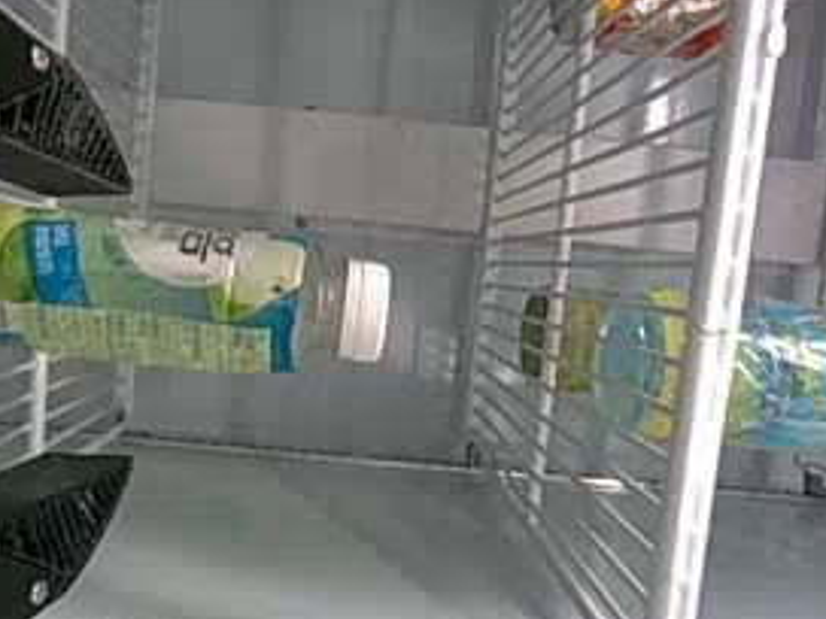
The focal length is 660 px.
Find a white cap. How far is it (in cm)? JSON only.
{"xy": [365, 317], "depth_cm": 25.7}
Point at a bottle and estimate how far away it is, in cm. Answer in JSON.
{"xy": [95, 286], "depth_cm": 24.3}
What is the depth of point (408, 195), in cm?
52.9
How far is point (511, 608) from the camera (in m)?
0.306
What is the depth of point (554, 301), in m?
0.368
